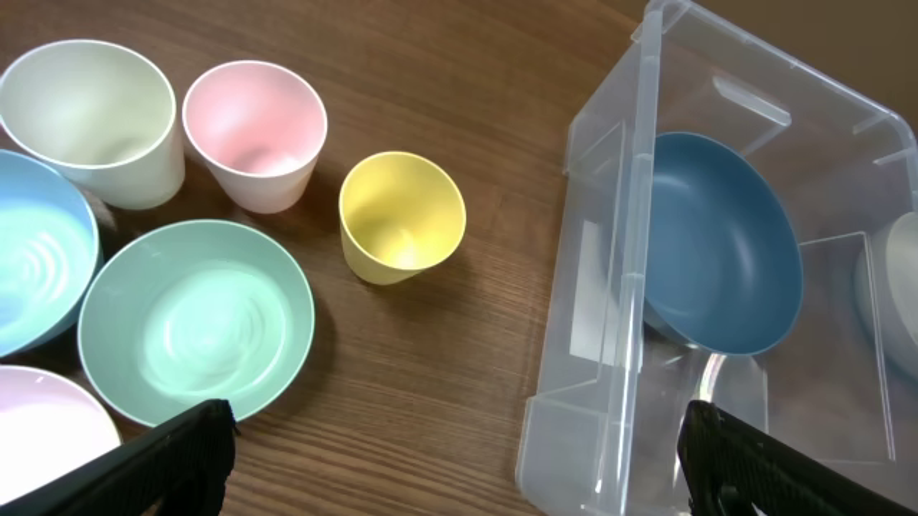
Depth aside, aligning with the pink cup @ x=253, y=112 needs a move of 14 centimeters to the left and 2 centimeters up.
The lateral correction needed for the pale pink bowl @ x=59, y=432 is to the left.
Only counting the approach direction, the pale pink bowl @ x=59, y=432 is forward of the fingertip plane by 12 centimeters.
Right now, the light blue bowl @ x=49, y=231 is 32 centimeters from the gripper tips.
Measured sideways from the fingers, the position of the yellow cup @ x=399, y=201 is 4 centimeters to the left.
